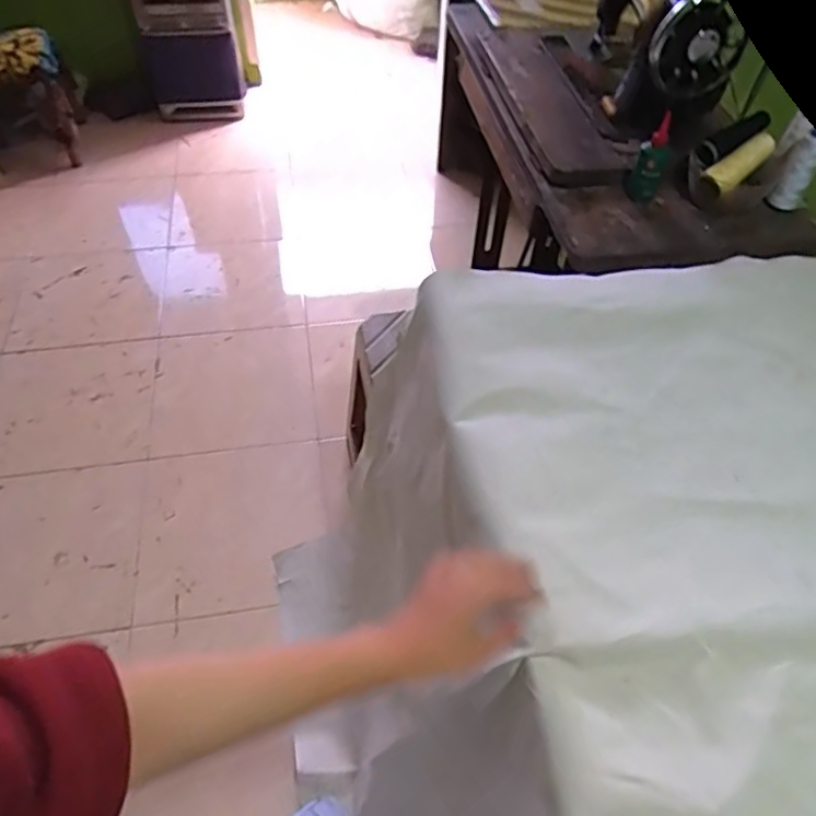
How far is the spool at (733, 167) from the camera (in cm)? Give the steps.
Edges: (709, 185), (774, 139)
Physical size ≈ 10.8 cm
Size in the image = √((774 - 709)² + (185 - 139)²) = 80 px
Focal length ≈ 640 px
Distance from the camera = focal length × physical size / size in the image = 640 × 10.8 / 80 = 86.4 cm
